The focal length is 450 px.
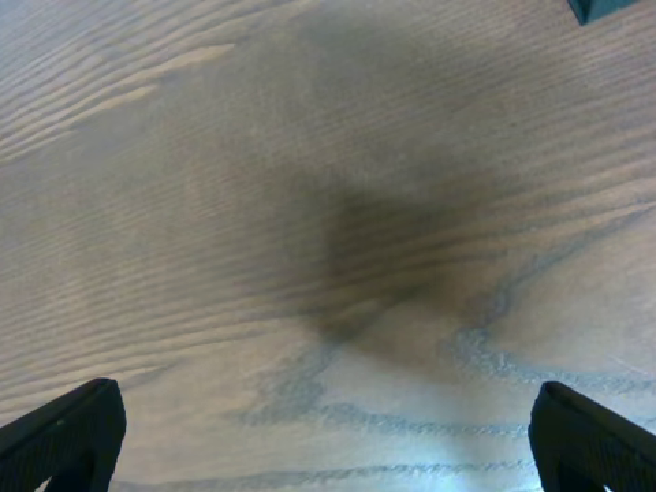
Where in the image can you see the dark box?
(600,7)

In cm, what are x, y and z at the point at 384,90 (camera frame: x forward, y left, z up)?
(24.3, -3.1, 8.5)

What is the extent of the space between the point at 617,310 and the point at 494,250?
0.186ft

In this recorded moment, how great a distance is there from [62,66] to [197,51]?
0.12m

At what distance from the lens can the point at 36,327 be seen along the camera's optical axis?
29.1cm

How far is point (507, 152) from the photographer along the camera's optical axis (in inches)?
8.56

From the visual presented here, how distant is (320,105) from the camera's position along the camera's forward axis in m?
0.25

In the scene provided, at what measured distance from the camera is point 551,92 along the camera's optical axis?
216mm

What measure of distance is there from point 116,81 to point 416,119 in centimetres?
21.2

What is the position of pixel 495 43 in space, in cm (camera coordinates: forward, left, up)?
(22.9, -8.6, 10.5)

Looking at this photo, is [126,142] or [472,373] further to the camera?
[126,142]

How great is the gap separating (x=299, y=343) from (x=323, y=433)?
1.82 inches

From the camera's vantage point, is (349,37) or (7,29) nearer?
(349,37)

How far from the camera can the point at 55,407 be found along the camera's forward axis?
0.250ft

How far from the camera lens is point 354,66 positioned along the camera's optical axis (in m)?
0.25

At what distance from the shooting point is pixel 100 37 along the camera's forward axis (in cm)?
31.9

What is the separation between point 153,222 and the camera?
10.85 inches

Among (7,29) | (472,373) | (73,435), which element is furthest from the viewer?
(7,29)
